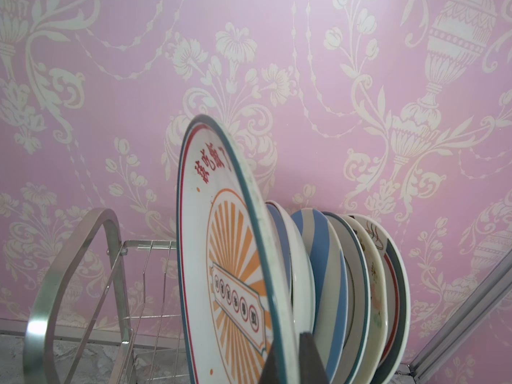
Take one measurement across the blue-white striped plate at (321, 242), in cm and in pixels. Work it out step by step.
Actual size: about 14.0 cm
Edge pixels: (312, 209), (340, 357)
Apparent size = sqrt((340 - 312)^2 + (357 - 209)^2) = 151 px
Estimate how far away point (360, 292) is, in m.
0.217
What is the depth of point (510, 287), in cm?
51.2
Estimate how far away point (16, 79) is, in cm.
32.1
